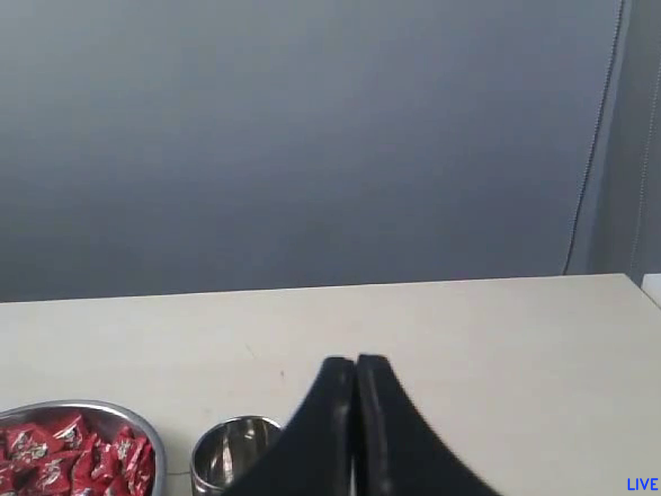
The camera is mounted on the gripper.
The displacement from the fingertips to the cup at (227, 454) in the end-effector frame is 93 mm left, 216 mm down and 232 mm forward.
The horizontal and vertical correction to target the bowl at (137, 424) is 182 mm left and 231 mm down.
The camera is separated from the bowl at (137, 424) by 467 mm.
